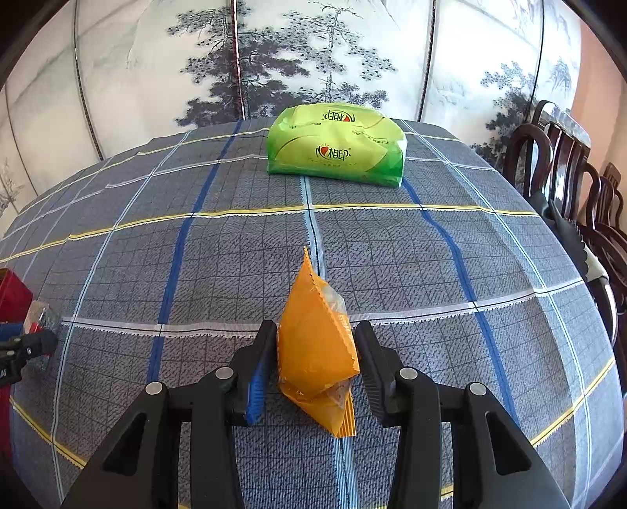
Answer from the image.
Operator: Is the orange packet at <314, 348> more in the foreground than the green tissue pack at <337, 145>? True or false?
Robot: true
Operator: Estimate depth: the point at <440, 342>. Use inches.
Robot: 4.8 inches
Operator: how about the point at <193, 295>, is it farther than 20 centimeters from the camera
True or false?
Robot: false
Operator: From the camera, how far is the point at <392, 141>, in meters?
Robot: 0.195 meters
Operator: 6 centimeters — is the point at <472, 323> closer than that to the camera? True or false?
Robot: false
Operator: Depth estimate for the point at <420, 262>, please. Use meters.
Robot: 0.162 meters
